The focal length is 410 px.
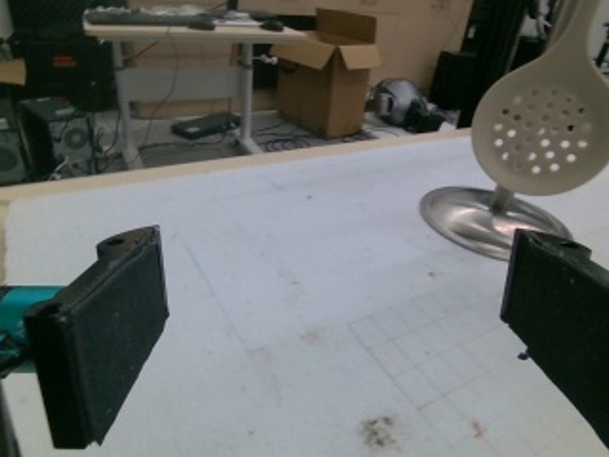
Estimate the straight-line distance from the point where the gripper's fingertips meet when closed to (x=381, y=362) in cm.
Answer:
17.0

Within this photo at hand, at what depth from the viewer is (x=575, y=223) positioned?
44.6cm

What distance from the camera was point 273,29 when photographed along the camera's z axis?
63.86 inches

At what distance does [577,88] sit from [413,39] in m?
3.115

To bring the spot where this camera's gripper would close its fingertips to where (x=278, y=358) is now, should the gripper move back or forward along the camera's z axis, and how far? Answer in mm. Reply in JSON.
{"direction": "forward", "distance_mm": 140}

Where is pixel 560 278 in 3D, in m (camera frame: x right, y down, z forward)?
(0.050, 0.010, 0.082)

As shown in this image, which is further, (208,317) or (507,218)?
(507,218)

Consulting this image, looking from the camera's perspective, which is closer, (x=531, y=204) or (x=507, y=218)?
(x=507, y=218)

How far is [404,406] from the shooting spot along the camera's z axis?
0.770 ft

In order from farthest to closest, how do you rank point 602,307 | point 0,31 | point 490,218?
point 0,31 > point 490,218 > point 602,307

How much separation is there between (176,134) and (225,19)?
787 mm

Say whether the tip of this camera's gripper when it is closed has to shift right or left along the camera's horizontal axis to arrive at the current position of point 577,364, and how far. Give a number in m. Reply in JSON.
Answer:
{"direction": "right", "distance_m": 0.043}

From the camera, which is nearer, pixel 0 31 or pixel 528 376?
pixel 528 376

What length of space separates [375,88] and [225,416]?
2.761m

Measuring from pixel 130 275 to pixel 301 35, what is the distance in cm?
172.2

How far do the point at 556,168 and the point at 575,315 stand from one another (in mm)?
311

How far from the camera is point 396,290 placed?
0.322m

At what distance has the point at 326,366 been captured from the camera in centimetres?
25.3

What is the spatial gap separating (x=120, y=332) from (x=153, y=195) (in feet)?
1.180

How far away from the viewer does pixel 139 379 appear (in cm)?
23.1

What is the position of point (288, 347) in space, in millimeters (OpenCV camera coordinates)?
(-11, 76, 262)

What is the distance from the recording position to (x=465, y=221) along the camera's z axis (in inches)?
16.29

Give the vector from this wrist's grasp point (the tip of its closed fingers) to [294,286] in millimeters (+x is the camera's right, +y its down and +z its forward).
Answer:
(-15, 36, 199)

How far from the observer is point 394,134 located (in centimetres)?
251.0

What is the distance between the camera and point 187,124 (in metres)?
2.326

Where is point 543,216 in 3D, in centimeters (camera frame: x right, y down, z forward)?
(25.2, -1.3, 44.1)

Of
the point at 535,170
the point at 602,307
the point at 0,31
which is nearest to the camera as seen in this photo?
the point at 602,307
